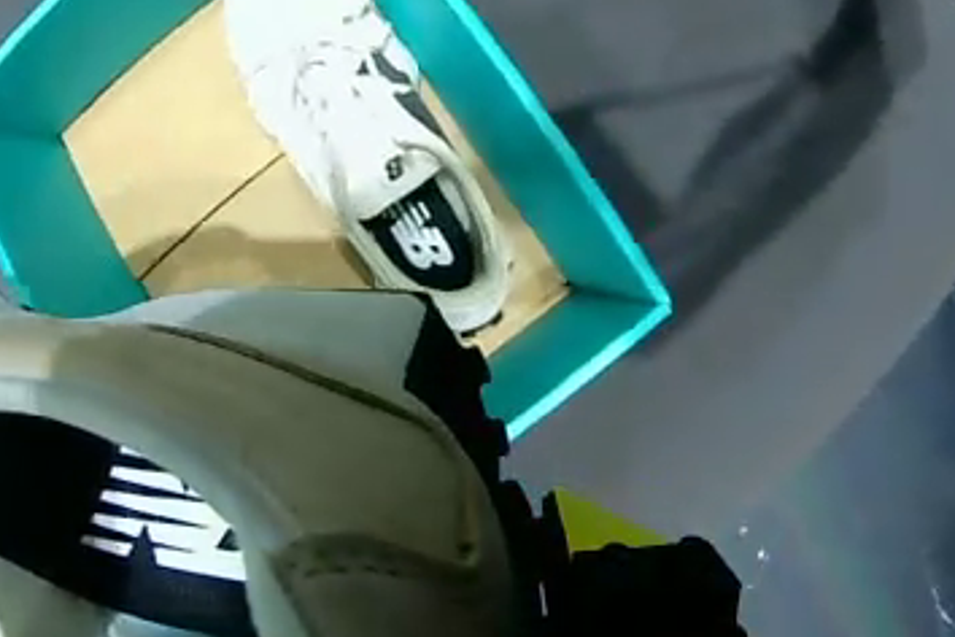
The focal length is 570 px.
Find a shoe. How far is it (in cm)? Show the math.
Pixel: (327, 76)
Edge pixels: (308, 183), (424, 109)
Span in the image = √((424 − 308)² + (183 − 109)²) = 138 px
Real span ≈ 8.0 cm
Depth = focal length × real span / span in the image = 570 × 8.0 / 138 = 33.0 cm
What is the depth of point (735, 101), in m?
0.453
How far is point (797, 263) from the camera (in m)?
0.480
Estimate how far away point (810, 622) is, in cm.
153.1
